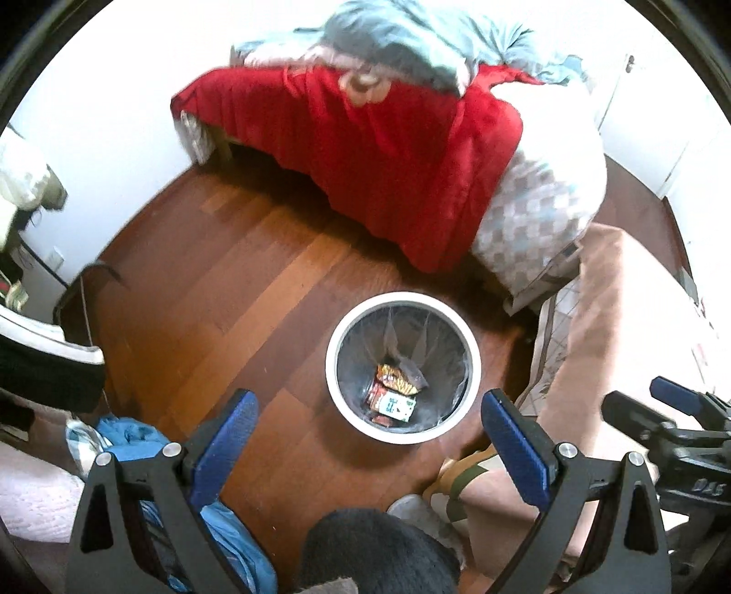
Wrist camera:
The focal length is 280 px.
Say how far the spot at (x=545, y=217) is from the spot at (x=188, y=340).
Options: 975 mm | 2051 mm
975 mm

Guess how far the spot at (x=439, y=339) is from the lens.
Options: 743 mm | 516 mm
516 mm

Which is further off, the spot at (x=545, y=217) or the spot at (x=592, y=402)?
Options: the spot at (x=545, y=217) | the spot at (x=592, y=402)
the spot at (x=545, y=217)

What depth would a depth sensor at the camera report for the spot at (x=606, y=286)?
Options: 355 mm | 199 mm | 632 mm | 1127 mm
355 mm

Could you estimate how far the spot at (x=199, y=114) is from the camera?
Options: 334 mm | 801 mm | 216 mm | 517 mm
801 mm

